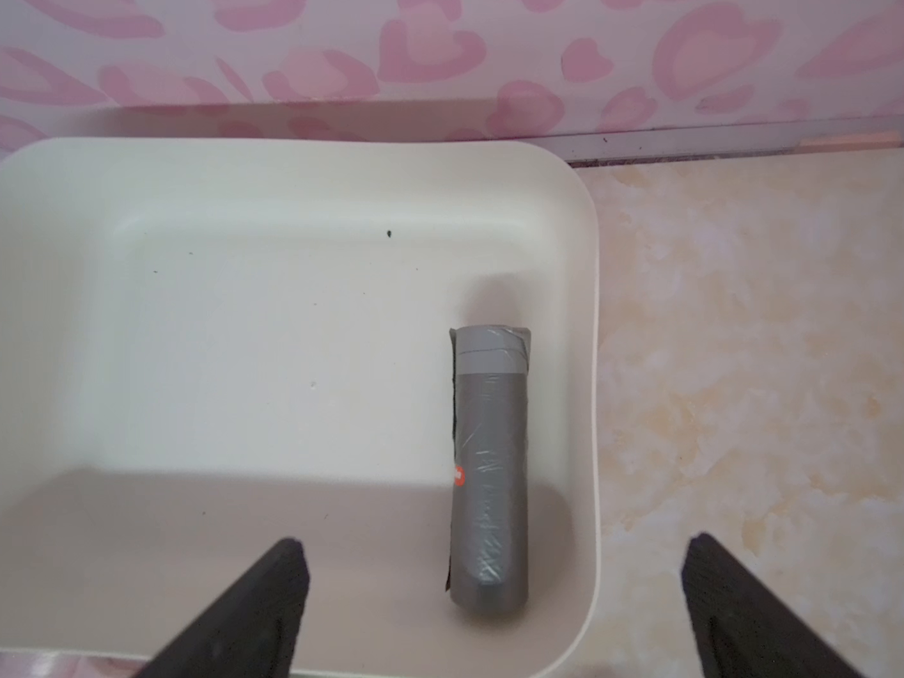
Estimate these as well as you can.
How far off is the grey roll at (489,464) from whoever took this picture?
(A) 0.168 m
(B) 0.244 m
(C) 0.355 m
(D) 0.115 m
B
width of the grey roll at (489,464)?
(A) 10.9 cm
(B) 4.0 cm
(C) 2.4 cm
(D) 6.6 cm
B
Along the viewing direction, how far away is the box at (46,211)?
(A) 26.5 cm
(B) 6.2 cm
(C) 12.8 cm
A
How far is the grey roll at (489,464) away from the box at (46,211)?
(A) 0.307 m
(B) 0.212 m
A
